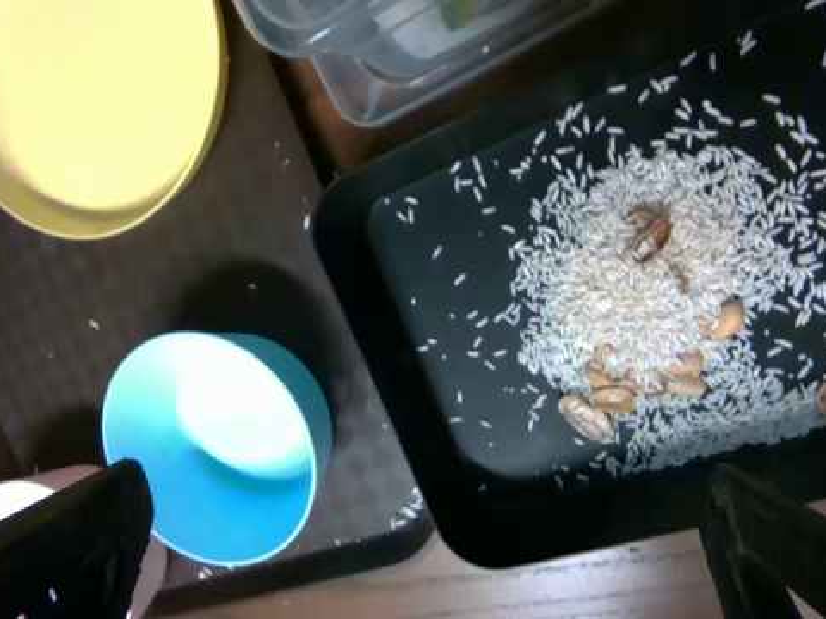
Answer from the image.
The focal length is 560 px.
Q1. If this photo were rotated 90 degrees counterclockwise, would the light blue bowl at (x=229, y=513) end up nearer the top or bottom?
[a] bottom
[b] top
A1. a

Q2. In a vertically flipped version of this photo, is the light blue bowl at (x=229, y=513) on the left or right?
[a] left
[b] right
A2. a

